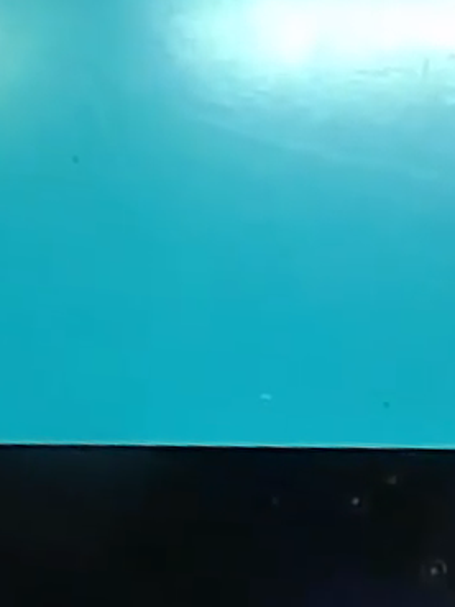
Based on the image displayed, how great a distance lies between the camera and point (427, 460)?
0.898 metres

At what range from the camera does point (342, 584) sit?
88.4cm

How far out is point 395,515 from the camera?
2.939 ft

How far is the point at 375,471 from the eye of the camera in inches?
35.40

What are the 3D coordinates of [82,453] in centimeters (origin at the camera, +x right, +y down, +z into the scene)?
(-10.8, 11.3, 80.7)

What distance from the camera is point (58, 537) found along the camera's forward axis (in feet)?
2.582

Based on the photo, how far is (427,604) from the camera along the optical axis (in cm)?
88.9

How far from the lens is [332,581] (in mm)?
884

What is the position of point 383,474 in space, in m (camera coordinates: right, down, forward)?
(0.134, 0.147, 0.899)

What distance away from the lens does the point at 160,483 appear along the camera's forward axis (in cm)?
84.2

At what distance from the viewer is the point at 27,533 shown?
30.31 inches
